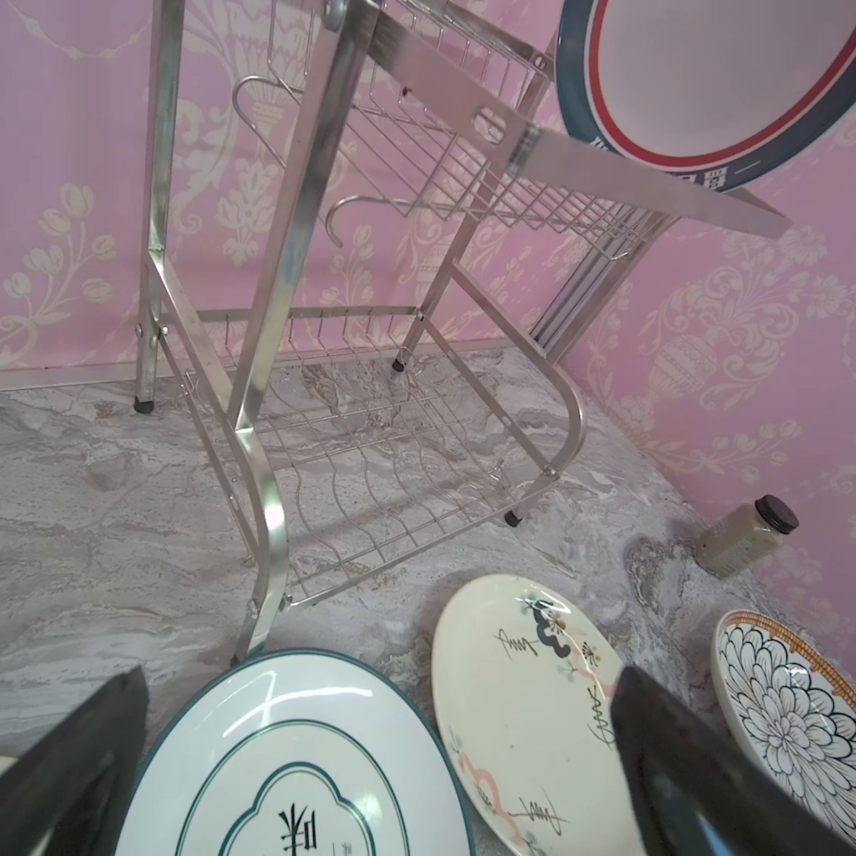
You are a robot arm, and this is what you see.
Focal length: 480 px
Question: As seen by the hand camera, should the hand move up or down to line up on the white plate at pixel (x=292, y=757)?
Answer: As shown by the wrist cam, the gripper reaches the white plate at pixel (x=292, y=757) in aim by moving down.

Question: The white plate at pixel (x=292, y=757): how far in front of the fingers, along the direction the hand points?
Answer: Along the tool axis, the white plate at pixel (x=292, y=757) sits beyond the tool tip by 0.116 m.

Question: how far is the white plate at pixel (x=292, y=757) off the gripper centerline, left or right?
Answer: The sideways correction needed to align the end effector with the white plate at pixel (x=292, y=757) is 0.051 m left.

